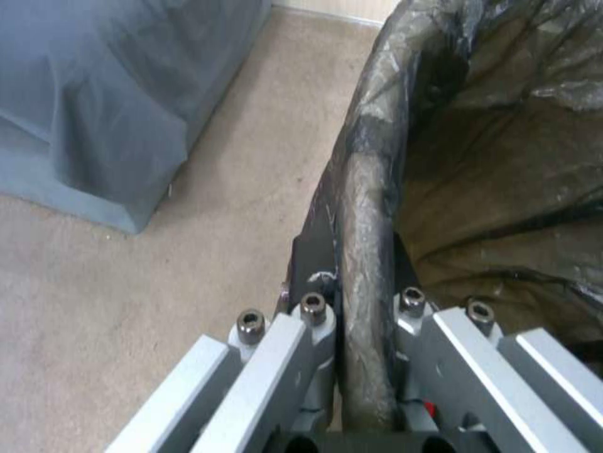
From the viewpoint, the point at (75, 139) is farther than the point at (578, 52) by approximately 21.7 cm.
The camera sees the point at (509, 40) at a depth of 16.4 cm.
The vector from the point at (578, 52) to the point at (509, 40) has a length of 3.9 cm.
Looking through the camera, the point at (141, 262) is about 56.1 cm away.
